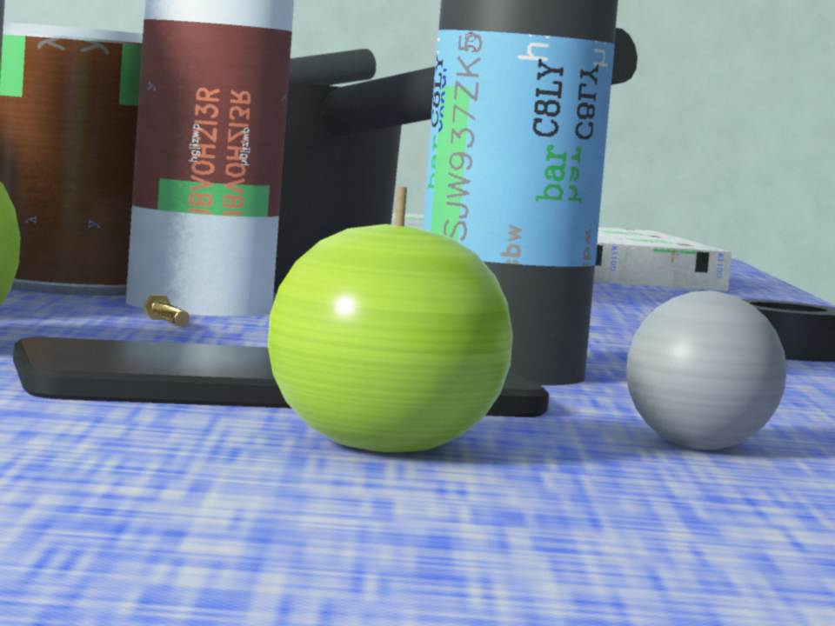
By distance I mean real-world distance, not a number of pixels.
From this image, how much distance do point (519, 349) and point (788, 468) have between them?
0.142m

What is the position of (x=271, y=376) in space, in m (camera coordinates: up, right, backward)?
(-0.018, -0.042, -0.577)

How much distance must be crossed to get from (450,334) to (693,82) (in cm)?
376.8

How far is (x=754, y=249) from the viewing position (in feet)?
13.879

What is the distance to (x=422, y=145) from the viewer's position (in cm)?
415.1

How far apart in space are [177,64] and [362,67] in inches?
23.42

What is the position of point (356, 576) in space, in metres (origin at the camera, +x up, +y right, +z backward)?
(-0.050, -0.012, -0.378)

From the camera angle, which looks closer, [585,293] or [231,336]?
[585,293]

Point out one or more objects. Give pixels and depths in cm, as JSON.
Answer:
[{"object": "can", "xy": [70, 154], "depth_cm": 81.9}]

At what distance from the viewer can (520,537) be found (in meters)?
0.424

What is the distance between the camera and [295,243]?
903 mm

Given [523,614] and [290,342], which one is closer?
[523,614]

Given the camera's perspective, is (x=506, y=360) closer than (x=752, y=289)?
Yes

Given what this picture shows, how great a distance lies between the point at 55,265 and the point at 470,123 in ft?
0.782

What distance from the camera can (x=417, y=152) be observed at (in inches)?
163.47

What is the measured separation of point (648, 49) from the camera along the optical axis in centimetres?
416.6

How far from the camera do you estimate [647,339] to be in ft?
1.794

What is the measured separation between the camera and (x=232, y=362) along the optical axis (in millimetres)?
600
